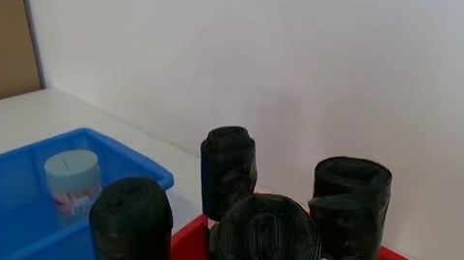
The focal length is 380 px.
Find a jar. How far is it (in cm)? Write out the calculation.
Pixel: (72, 184)
Edge pixels: (50, 193), (99, 177)
Span in pixels = √((99 - 50)² + (193 - 177)²) = 52 px
True span ≈ 4.8 cm
Depth = focal length · true span / span in pixels = 380 · 4.8 / 52 = 35.1 cm
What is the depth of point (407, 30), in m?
0.332
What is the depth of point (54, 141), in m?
0.448
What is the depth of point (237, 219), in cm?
14.3
